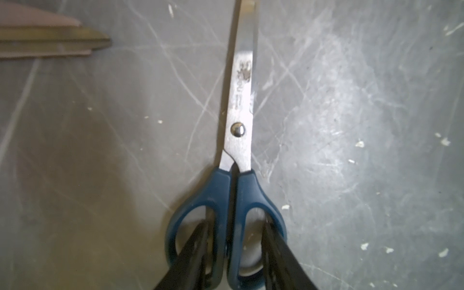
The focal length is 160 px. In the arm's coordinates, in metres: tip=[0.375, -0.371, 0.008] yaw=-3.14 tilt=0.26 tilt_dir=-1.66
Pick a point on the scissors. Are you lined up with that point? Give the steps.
Scissors: at (211, 196)
Where the gripper would land: (233, 232)
Error right in the picture: about -0.011 m
Error up in the picture: about 0.025 m
Picture right, in the arm's axes = (cos(yaw), sin(yaw)) = (cos(-3.14), sin(-3.14)) = (-1.000, -0.002)
Picture up, in the arm's axes = (-sin(yaw), cos(yaw)) = (0.002, -1.000)
Move = error right * picture right + error up * picture up = -0.011 * (-1.000, -0.002) + 0.025 * (0.002, -1.000) = (0.011, -0.025) m
New position = tip + move = (0.375, -0.371) + (0.011, -0.025) = (0.386, -0.396) m
Distance to move = sqrt(0.011^2 + (-0.025)^2) = 0.027 m
Lined up (within 0.02 m)? 0.027 >= 0.02, so no
